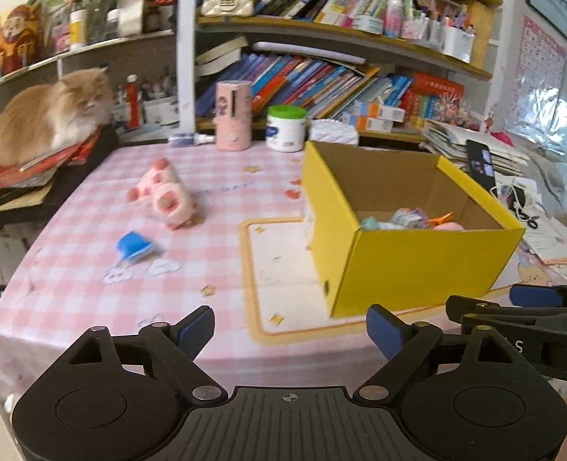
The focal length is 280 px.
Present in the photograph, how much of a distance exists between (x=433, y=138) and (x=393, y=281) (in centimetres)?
64.5

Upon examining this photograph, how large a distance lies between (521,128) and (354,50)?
3.745ft

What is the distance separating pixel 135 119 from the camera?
0.642 m

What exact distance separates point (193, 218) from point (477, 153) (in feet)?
2.193

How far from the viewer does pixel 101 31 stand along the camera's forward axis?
56.7 cm

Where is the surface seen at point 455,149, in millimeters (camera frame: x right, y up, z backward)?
(443, 215, -620)

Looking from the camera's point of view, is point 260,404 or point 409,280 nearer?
point 260,404

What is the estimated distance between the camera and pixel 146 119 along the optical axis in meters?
0.809

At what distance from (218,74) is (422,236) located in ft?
2.321

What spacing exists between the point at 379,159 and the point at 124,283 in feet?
1.325

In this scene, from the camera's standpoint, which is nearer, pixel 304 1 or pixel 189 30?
pixel 189 30

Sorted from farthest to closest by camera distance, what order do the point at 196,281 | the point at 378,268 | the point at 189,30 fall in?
the point at 189,30 → the point at 196,281 → the point at 378,268

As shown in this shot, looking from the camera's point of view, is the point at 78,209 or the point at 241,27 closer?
the point at 78,209

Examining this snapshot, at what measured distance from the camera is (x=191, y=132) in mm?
692

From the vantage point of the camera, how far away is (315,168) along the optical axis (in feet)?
1.156

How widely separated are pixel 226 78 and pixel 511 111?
4.532ft

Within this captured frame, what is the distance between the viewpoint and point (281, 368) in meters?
0.251

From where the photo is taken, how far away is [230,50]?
0.631 meters

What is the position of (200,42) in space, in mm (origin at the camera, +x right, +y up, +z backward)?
(-237, 531, -656)

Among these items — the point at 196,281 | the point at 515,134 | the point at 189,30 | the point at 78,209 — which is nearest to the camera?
the point at 196,281

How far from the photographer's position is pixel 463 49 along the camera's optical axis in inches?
23.90

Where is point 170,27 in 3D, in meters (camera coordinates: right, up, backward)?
(-0.321, 0.569, -0.604)

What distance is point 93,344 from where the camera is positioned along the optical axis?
0.248 feet
